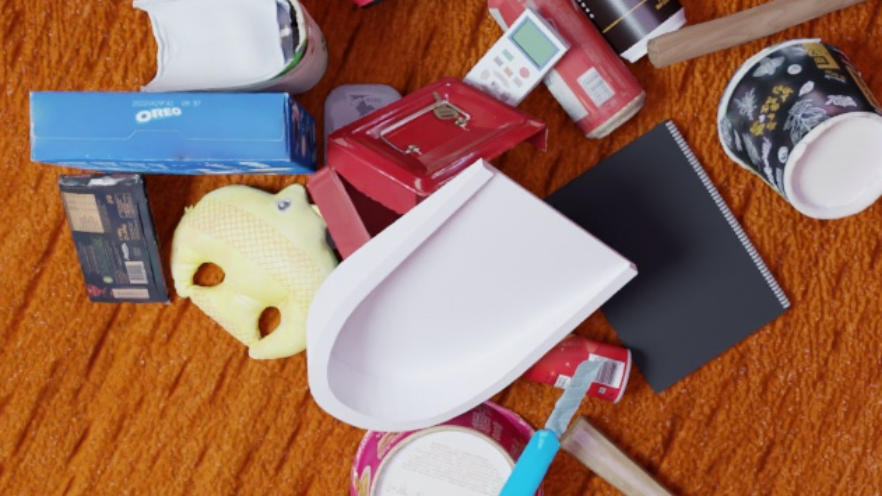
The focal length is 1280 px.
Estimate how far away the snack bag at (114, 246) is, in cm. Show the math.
Endpoints: (98, 174), (128, 303)
Actual size ≈ 11.6 cm
Size in the image = √((128 - 98)² + (303 - 174)²) = 132 px
Distance from the camera = focal length · actual size / size in the image = 1280 · 11.6 / 132 = 112.5 cm
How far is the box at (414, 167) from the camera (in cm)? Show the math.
Endpoints: (331, 238), (541, 122)
Actual size ≈ 20.7 cm
Size in the image = √((541 - 331)² + (238 - 122)²) = 240 px
Distance from the camera = focal length · actual size / size in the image = 1280 · 20.7 / 240 = 110.4 cm
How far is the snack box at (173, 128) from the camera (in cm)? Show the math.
Endpoints: (30, 132), (315, 132)
Actual size ≈ 23.6 cm
Size in the image = 315 - 30 = 285 px
Distance from the camera = focal length · actual size / size in the image = 1280 · 23.6 / 285 = 106.0 cm
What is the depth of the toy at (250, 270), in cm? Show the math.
Endpoints: (254, 188), (254, 358)
Actual size ≈ 15.3 cm
Size in the image = 358 - 188 = 170 px
Distance from the camera = focal length · actual size / size in the image = 1280 · 15.3 / 170 = 115.2 cm
